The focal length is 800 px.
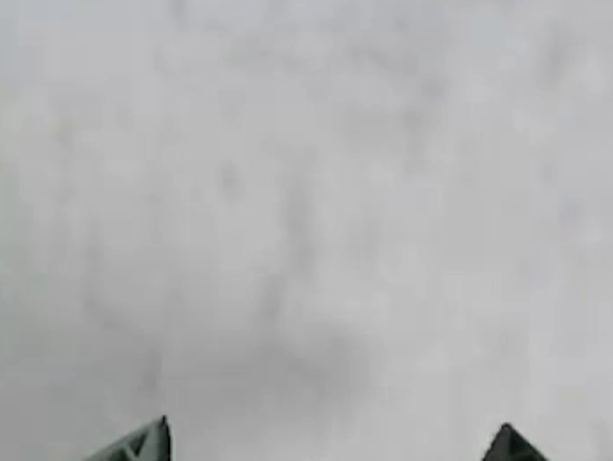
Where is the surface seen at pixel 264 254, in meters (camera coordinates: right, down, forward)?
(-0.007, 0.004, 0.138)

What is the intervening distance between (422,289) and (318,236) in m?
0.020

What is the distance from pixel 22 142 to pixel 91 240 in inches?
0.83

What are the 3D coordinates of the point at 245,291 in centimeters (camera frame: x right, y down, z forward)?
(-1.0, 1.0, 13.8)

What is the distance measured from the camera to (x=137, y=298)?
0.449ft

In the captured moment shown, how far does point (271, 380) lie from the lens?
137mm

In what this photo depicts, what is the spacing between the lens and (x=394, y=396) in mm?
138

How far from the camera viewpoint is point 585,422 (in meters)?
0.138

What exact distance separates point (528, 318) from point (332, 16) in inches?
2.35

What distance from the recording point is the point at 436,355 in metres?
0.138

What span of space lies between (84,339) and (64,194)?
0.026 m

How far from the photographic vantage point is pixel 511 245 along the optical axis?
139mm

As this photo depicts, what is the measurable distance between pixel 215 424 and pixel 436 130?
62 millimetres

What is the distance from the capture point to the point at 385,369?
5.42 inches

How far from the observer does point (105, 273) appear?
137mm

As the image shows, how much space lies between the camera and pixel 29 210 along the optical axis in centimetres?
13.7

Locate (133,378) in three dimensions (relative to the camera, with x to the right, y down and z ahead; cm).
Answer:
(-3.0, 2.6, 13.6)
